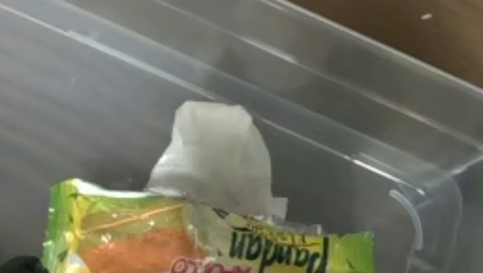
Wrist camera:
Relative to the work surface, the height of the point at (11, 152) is 0 centimeters.
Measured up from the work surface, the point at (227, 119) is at 4 centimeters.
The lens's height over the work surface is 30 centimeters.
